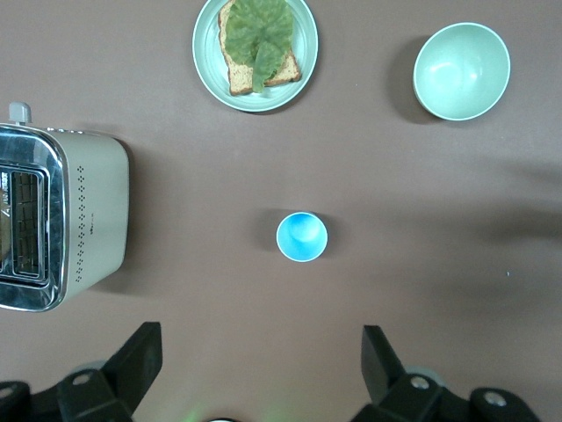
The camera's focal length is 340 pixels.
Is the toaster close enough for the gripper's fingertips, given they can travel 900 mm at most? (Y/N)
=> Y
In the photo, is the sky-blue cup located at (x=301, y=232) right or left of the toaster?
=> right
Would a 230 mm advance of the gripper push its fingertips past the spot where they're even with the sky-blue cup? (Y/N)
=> N
